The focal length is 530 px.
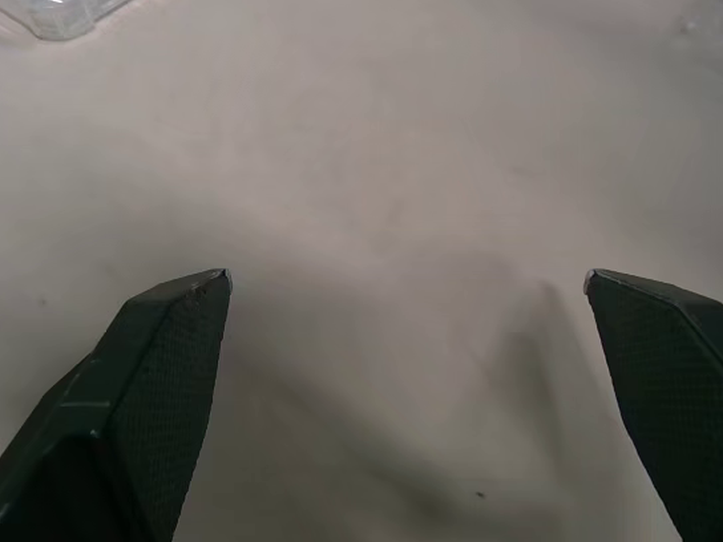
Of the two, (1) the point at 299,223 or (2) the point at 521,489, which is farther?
(1) the point at 299,223

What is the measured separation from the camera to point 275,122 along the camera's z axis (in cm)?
13.4

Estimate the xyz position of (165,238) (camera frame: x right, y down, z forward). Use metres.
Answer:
(-0.043, -0.007, 0.115)

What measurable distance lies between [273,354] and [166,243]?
0.115ft

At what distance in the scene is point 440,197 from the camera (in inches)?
4.96

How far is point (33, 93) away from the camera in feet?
0.43

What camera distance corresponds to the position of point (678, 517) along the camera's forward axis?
71 millimetres

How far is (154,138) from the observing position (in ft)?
0.42

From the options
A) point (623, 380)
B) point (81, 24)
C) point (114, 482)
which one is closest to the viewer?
point (114, 482)

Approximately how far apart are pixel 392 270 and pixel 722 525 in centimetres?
7.1

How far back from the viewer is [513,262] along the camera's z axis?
11.4 cm

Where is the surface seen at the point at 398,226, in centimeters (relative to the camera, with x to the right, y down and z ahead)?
(0.8, -1.0, 12.1)

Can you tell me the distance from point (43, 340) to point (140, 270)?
0.073 ft

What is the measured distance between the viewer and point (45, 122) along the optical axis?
0.421ft

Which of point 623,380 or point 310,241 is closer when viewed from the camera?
point 623,380

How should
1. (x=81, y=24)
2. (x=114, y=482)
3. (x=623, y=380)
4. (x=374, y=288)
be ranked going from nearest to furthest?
1. (x=114, y=482)
2. (x=623, y=380)
3. (x=374, y=288)
4. (x=81, y=24)

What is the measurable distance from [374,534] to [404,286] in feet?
0.16

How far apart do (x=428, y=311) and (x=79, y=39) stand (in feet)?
0.40

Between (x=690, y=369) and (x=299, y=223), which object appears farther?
(x=299, y=223)

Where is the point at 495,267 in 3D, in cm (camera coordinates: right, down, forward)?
(2.9, -0.1, 11.3)

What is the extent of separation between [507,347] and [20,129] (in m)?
0.12

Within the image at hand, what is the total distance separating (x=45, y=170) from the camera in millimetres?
121

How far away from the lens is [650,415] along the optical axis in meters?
0.08
